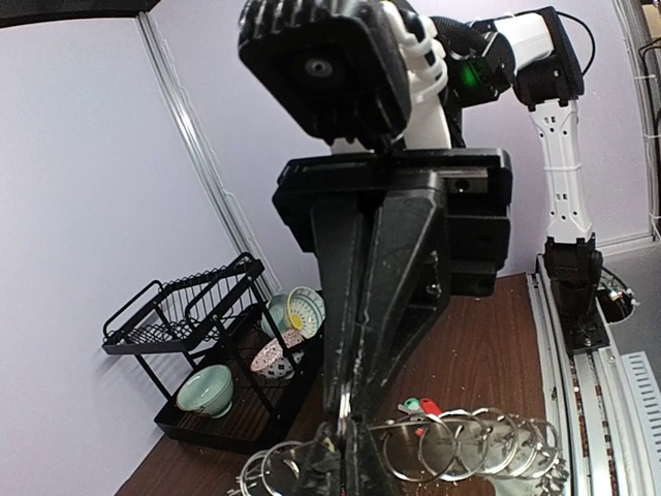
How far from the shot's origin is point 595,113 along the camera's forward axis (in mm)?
495

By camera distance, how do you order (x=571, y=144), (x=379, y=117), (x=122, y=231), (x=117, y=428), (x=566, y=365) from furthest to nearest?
(x=122, y=231) → (x=117, y=428) → (x=566, y=365) → (x=571, y=144) → (x=379, y=117)

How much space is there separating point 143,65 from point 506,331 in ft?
3.395

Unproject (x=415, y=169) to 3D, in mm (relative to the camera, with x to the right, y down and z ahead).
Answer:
(28, -33, 124)

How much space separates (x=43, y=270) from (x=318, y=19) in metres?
0.682

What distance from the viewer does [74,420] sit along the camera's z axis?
459 mm

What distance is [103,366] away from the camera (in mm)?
544

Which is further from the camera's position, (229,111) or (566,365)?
(229,111)

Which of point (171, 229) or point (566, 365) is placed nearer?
point (566, 365)

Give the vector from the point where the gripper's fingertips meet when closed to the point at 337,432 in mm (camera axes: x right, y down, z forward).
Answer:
(-2, -6, -9)

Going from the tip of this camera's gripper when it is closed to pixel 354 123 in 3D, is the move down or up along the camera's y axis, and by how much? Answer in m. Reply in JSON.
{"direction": "up", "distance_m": 0.093}

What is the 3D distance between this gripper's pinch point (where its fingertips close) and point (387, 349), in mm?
31

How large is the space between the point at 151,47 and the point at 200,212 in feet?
1.608

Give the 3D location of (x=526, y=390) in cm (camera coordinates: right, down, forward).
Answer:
(25.7, 18.3, 41.2)

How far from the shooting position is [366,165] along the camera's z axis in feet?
0.438

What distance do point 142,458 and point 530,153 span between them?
974mm

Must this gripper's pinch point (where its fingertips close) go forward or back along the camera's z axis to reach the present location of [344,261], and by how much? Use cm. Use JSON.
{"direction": "forward", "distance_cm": 2.4}

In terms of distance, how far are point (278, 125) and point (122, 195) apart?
0.389m

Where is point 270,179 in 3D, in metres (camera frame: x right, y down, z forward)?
(-0.174, -0.195, 0.832)

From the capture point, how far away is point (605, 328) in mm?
426

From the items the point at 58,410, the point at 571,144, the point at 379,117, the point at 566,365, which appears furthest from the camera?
the point at 58,410

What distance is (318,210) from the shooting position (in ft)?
0.425

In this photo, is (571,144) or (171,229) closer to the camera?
(571,144)

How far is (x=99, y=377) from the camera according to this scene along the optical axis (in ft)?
1.741

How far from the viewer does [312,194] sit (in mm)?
134

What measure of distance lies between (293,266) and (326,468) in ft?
2.891

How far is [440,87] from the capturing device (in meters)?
0.106
